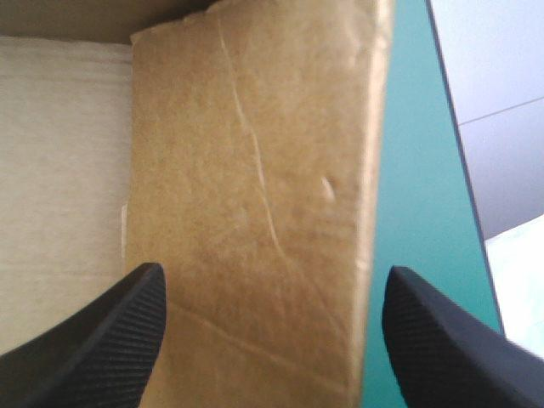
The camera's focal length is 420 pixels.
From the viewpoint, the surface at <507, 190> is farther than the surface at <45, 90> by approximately 0.08 m.
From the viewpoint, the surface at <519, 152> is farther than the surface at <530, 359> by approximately 0.19 m.
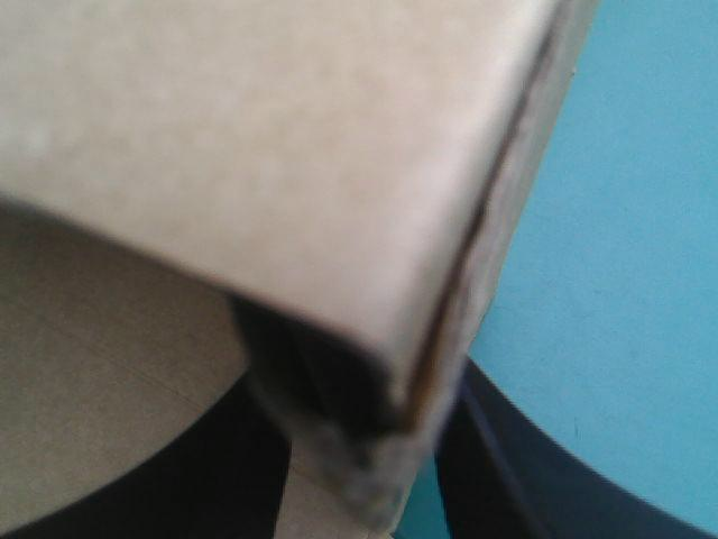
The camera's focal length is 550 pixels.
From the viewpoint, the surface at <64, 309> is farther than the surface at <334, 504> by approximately 0.05 m.
